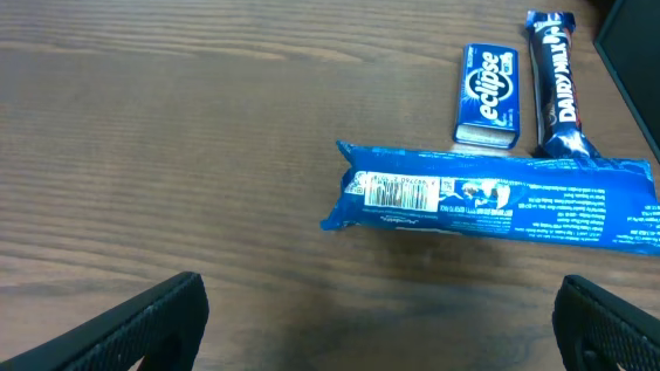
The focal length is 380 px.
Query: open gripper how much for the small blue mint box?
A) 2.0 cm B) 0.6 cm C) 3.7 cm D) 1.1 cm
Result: C) 3.7 cm
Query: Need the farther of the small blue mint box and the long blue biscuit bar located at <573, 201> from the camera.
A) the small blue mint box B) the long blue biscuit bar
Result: A) the small blue mint box
